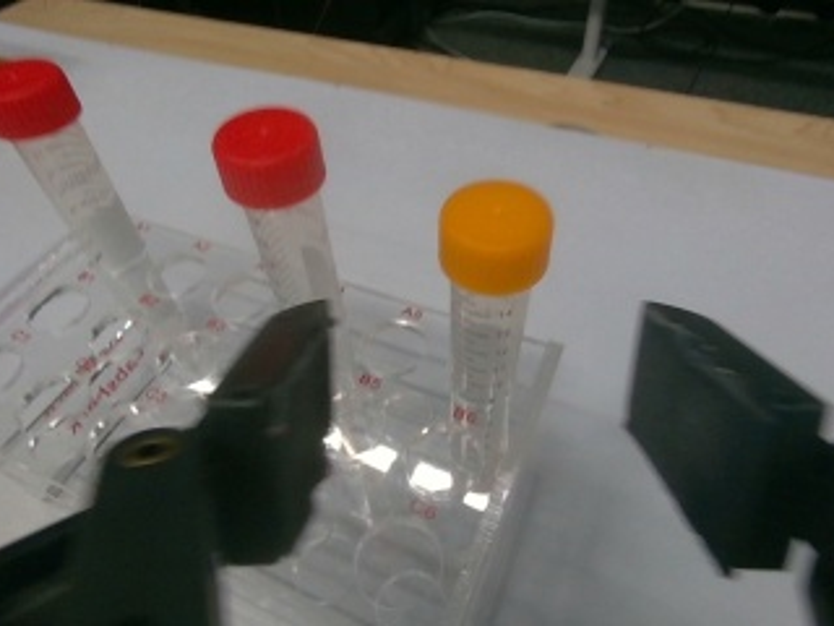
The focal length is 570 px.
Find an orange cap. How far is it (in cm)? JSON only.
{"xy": [499, 215], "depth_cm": 10.2}
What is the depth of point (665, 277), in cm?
25.1
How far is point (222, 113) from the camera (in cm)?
35.8
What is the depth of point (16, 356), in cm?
15.1
